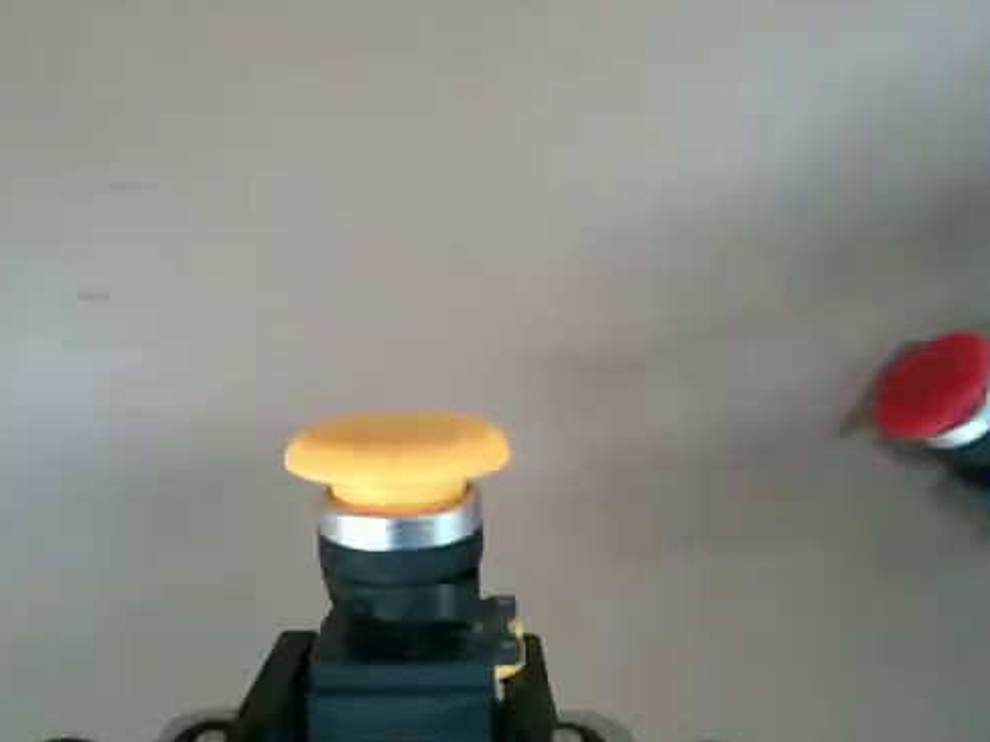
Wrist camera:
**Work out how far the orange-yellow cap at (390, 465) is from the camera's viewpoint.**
12.4 centimetres.

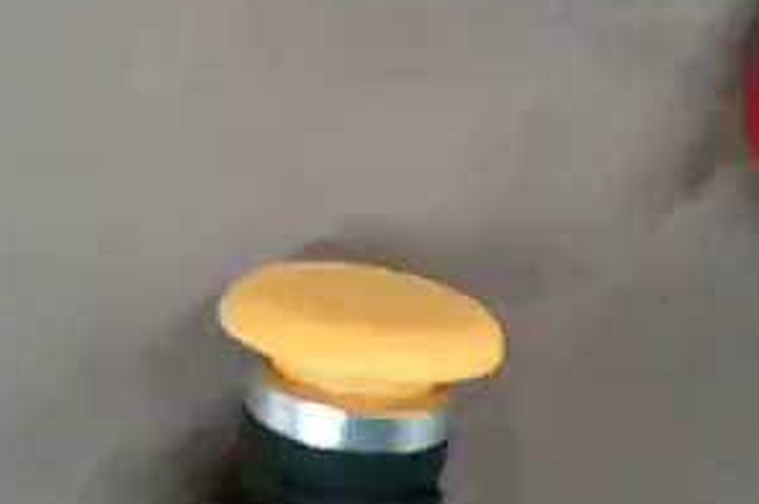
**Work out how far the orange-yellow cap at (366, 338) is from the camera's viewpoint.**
12.5 centimetres.

